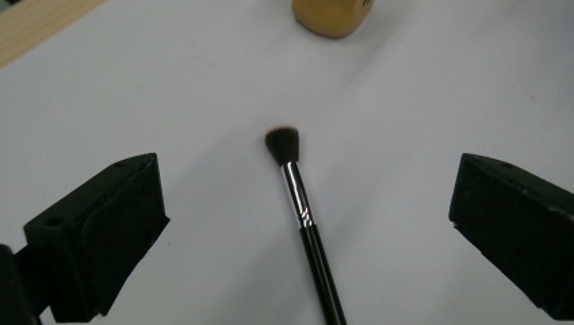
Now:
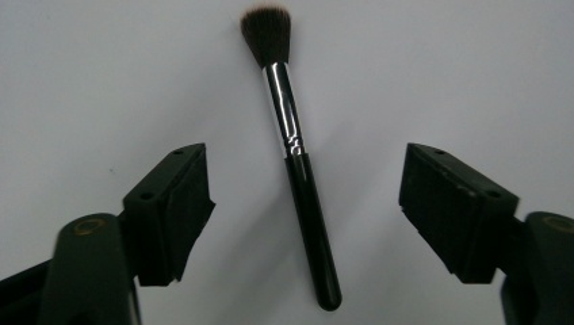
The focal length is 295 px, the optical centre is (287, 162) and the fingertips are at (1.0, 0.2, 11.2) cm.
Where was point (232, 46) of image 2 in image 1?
[258, 152]
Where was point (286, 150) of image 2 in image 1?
[300, 223]
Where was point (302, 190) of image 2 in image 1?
[314, 252]
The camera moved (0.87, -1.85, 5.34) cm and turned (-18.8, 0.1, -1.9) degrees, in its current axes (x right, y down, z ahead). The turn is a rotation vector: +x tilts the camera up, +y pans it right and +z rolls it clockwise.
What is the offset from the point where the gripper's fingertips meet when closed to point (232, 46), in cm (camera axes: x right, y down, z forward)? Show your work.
Same point in image 1: (258, 152)
Lens distortion: small
Without the rotation = (258, 152) rotated by (18.8, -0.1, 1.9) degrees = (258, 49)
Parallax in x = 258 - 232 = 26 px
Pixels from centre = 258 - 287 = -29 px
Depth = (focal length * move right - pixels from centre * move ahead) / parallax = (295 * 0.87 - (-29) * 5.34) / 26 = (256.65 - (-154.86)) / 26 = 411.51 / 26 = 15.8 cm
Right of the camera = (x - centre x) * depth / focal length = (232 - 287) * 15.8 / 295 = -2.9 cm
Down from the camera = (y - centre y) * depth / focal length = (46 - 162) * 15.8 / 295 = -6.2 cm
From the fingertips = (right, down, depth) - fingertips = (-2.9, -6.2, 15.8) - (1.0, 0.2, 11.2) = (-3.9, -6.4, 4.6) cm
Would closing now pinch that exact spot? no
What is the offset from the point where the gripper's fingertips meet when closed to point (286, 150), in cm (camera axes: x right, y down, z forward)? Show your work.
Same point in image 1: (300, 223)
Lens distortion: small
Without the rotation = (300, 223) rotated by (18.8, -0.1, 1.9) degrees = (299, 126)
Parallax in y = 126 - 150 = -24 px
Pixels from centre = 126 - 162 = -36 px
Depth = (focal length * move down - pixels from centre * move ahead) / parallax = (295 * (-1.85) - (-36) * 5.34) / (-24) = (-545.75 - (-192.24)) / (-24) = -353.51 / (-24) = 14.7 cm
Right of the camera = (x - centre x) * depth / focal length = (286 - 287) * 14.7 / 295 = 0.0 cm
Down from the camera = (y - centre y) * depth / focal length = (150 - 162) * 14.7 / 295 = -0.6 cm
From the fingertips = (right, down, depth) - fingertips = (0.0, -0.6, 14.7) - (1.0, 0.2, 11.2) = (-1.0, -0.8, 3.5) cm
Would closing now pinch that exact spot? no
